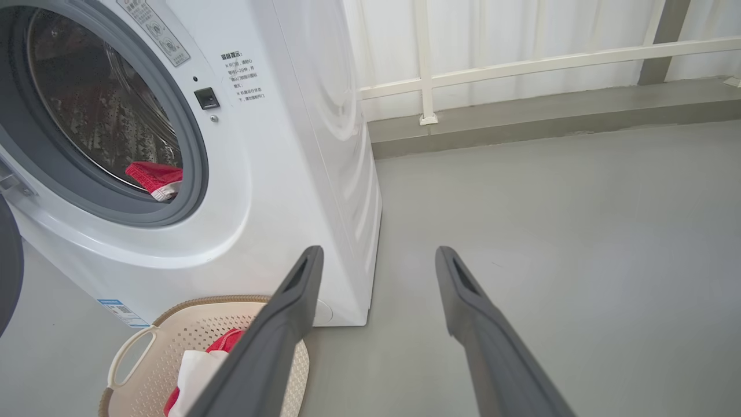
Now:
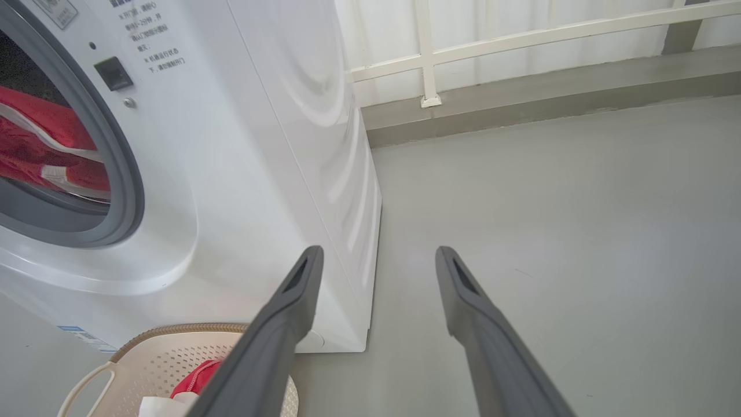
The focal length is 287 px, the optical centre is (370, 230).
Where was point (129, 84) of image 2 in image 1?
[217, 106]
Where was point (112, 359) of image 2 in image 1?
[154, 323]
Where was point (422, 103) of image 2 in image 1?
[421, 121]
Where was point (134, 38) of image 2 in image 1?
[232, 79]
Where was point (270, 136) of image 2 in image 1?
[310, 147]
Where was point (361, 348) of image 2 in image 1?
[363, 323]
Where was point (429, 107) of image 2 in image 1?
[426, 125]
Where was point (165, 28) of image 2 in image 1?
[255, 75]
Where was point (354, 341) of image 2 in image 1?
[357, 315]
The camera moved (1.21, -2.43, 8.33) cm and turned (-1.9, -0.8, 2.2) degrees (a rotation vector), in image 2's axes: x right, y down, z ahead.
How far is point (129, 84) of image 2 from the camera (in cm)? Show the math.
Same point in image 1: (217, 106)
Lens distortion: small
Without the rotation = (217, 106) rotated by (1.9, 0.8, -2.2) degrees = (215, 101)
Disparity in x = 215 - 129 = 86 px
Pixels from centre = 215 - 370 = -155 px
Depth = (focal length * move right - pixels from centre * move ahead) / disparity = (287 * 1.21 - (-155) * 8.33) / 86 = (347.27 - (-1291.15)) / 86 = 1638.42 / 86 = 19.1 cm
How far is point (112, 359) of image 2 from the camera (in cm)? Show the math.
Same point in image 1: (154, 323)
Lens distortion: too large to triangulate
Depth: about 36.1 cm
